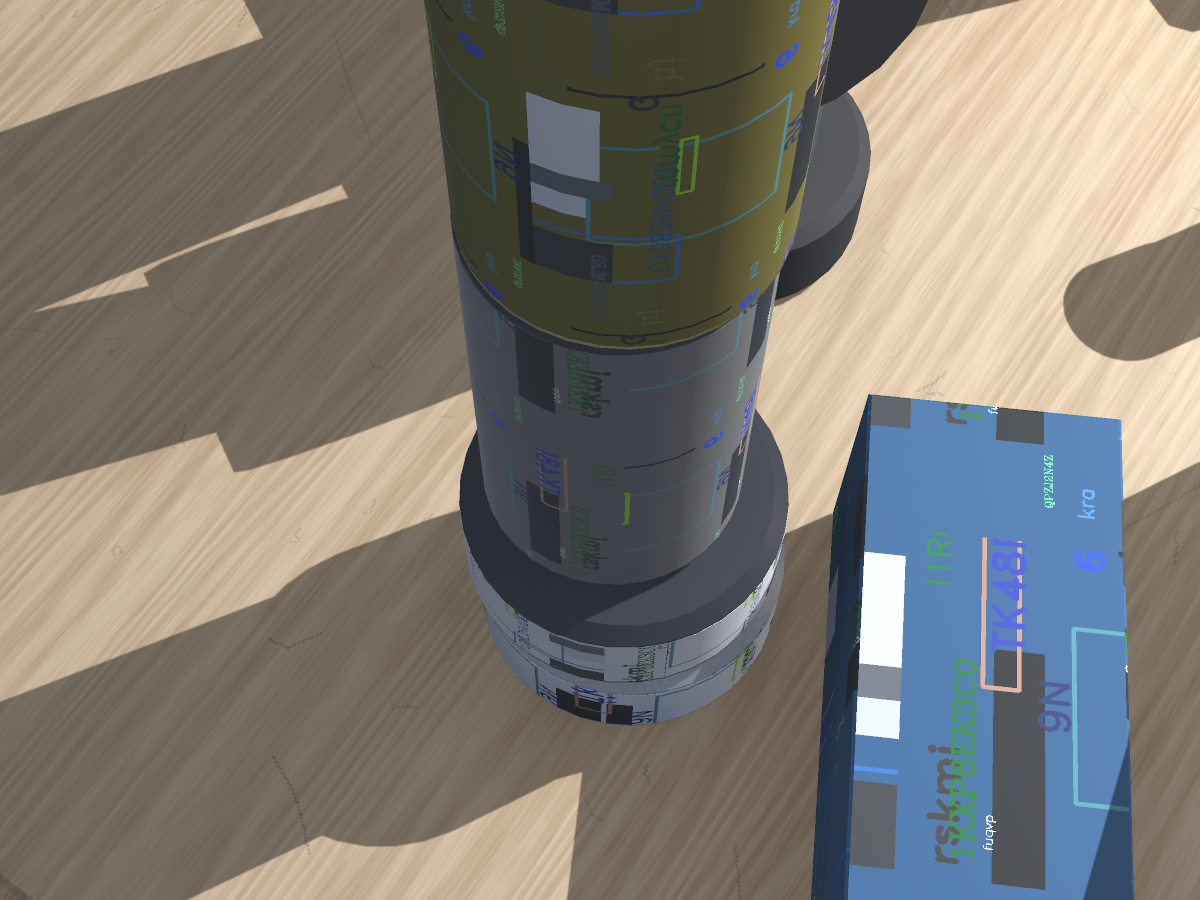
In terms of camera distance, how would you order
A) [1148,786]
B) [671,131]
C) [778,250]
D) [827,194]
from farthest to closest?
[827,194] > [1148,786] > [778,250] > [671,131]

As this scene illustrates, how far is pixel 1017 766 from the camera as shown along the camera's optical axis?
402 mm

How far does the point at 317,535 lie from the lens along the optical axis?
1.670ft

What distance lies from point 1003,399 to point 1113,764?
0.157 metres

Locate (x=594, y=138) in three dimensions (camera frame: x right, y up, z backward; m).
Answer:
(-0.001, 0.047, -0.257)

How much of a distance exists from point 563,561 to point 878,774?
0.090 metres

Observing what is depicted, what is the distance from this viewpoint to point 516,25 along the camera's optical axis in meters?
0.241

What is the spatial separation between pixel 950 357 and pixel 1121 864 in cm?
19.1

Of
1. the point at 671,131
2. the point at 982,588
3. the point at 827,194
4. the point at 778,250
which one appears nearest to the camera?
the point at 671,131

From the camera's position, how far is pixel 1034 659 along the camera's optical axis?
41.4 cm

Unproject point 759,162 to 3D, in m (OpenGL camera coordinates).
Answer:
(0.025, 0.046, -0.273)

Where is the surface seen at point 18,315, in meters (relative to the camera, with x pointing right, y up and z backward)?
(-0.184, 0.042, -0.543)

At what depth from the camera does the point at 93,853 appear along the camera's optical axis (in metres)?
0.466

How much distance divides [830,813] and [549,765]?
8.4cm

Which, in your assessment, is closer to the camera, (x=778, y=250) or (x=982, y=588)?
(x=778, y=250)

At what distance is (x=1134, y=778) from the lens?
0.477m

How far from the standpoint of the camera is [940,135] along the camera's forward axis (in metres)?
0.576

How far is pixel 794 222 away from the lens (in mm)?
312

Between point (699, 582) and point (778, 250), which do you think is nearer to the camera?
point (778, 250)

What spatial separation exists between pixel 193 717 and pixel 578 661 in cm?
12.0

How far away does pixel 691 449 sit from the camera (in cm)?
36.5

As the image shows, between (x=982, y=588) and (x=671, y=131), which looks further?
(x=982, y=588)

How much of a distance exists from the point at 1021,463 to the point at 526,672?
5.68 inches
